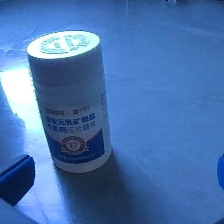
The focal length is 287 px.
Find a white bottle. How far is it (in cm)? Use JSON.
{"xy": [70, 99], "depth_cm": 16.8}
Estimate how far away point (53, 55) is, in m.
0.159
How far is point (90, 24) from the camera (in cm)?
51.4
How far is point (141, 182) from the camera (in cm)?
19.1
